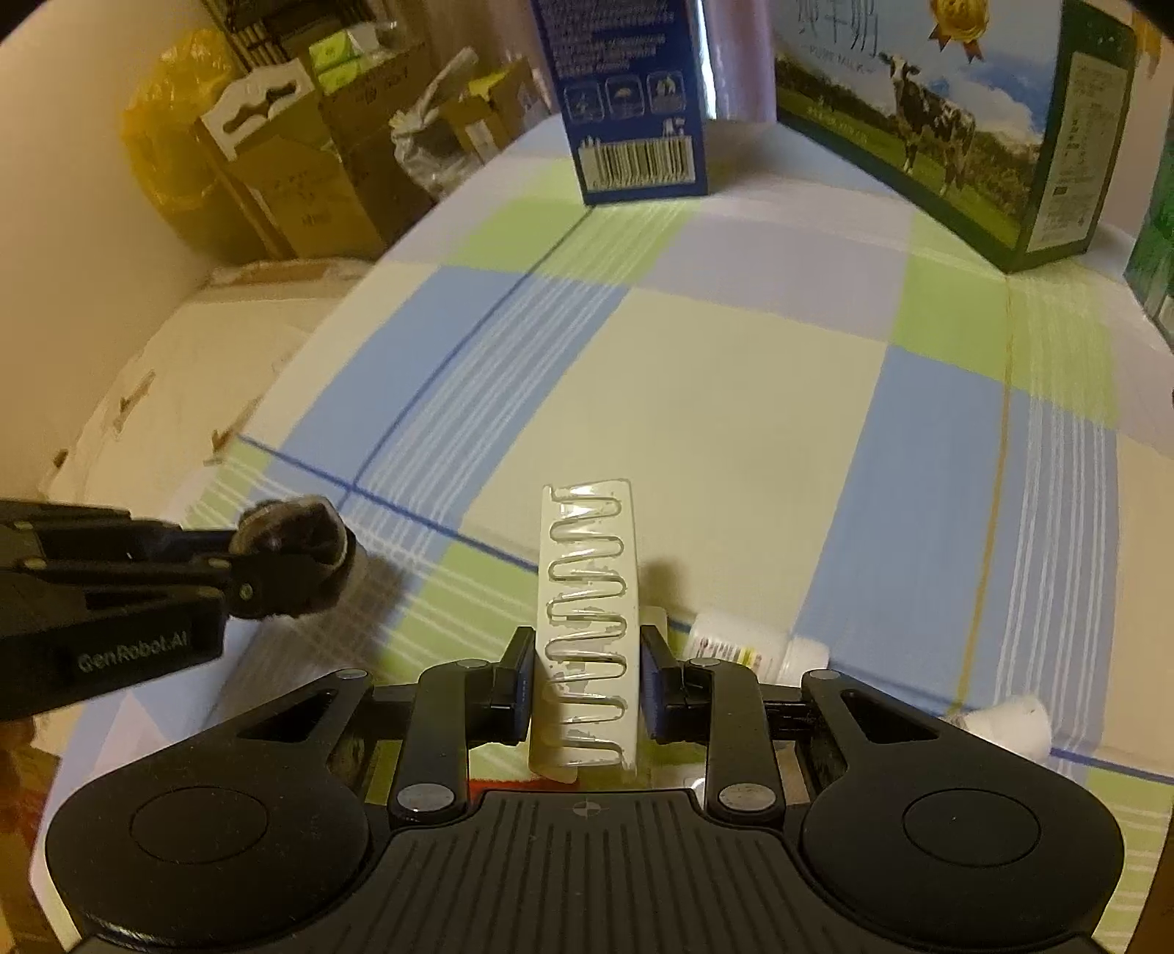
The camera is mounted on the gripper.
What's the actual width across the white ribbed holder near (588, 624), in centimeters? 2.5
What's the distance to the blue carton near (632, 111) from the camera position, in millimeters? 288
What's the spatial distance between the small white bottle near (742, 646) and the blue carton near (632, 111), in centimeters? 32.5
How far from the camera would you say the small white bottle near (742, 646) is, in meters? 0.168
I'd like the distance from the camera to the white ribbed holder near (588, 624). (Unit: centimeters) 13.1
